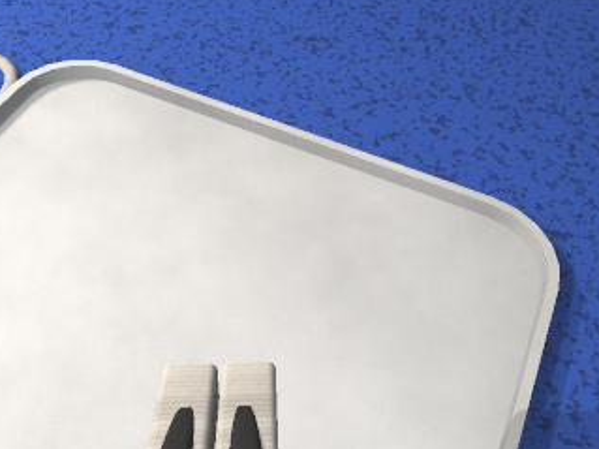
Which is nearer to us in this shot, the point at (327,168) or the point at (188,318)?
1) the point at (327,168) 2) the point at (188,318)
2)
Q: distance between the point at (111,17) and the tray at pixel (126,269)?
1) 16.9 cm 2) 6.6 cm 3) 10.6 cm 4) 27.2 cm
1)
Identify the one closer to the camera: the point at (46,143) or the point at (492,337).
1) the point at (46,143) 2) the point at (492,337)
2)
